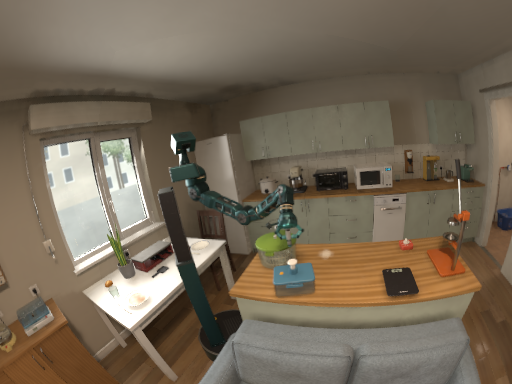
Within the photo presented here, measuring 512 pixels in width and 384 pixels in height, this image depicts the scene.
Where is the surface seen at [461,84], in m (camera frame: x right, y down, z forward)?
(3.107, -1.625, 1.718)

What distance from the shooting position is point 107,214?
1738 millimetres

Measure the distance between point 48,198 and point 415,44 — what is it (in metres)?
3.58

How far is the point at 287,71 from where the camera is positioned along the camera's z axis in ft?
7.31

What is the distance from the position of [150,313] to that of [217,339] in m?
0.55

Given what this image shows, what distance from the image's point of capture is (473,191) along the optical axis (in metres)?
1.67

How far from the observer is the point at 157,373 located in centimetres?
116.7

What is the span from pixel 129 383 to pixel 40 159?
2029mm

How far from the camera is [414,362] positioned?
46.3cm

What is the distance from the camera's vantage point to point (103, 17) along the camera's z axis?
589 millimetres

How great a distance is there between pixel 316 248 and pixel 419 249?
0.71 meters

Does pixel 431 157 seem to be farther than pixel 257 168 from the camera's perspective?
No

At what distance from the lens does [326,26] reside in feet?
3.80

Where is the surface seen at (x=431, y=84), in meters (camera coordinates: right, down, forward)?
(2.606, -1.596, 2.007)

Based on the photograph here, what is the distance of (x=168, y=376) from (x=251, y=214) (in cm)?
152.3

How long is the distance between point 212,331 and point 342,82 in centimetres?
331.6

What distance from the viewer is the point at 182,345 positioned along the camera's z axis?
59.93 inches

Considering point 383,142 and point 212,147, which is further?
point 212,147

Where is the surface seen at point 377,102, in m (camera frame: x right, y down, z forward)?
(1.581, -1.164, 2.213)

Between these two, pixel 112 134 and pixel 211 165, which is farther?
pixel 211 165

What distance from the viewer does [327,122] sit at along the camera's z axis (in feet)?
8.34
